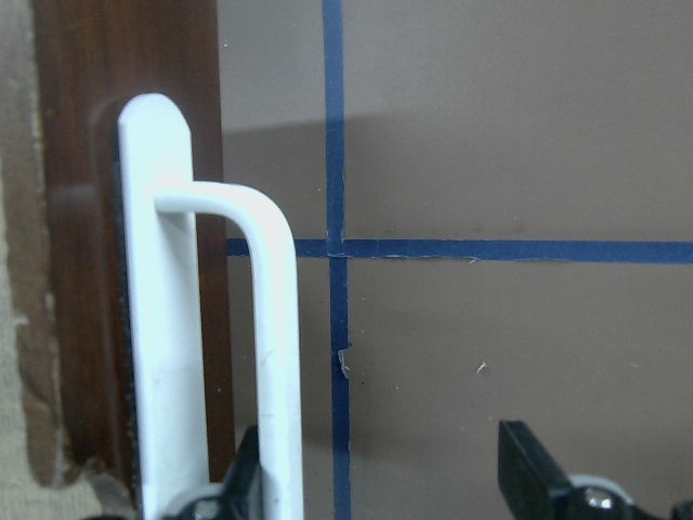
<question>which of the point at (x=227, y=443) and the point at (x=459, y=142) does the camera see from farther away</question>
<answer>the point at (x=459, y=142)</answer>
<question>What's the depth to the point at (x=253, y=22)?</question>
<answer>26.5 cm</answer>
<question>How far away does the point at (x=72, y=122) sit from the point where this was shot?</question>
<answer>10.8 cm</answer>
